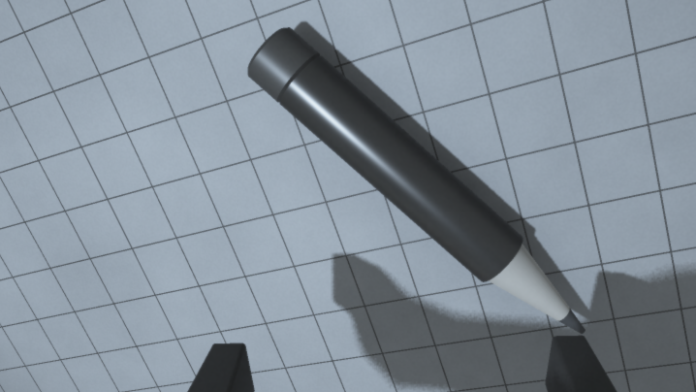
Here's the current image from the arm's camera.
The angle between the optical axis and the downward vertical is 27°.
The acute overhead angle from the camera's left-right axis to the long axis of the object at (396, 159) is 38°.
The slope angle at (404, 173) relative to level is 20°.
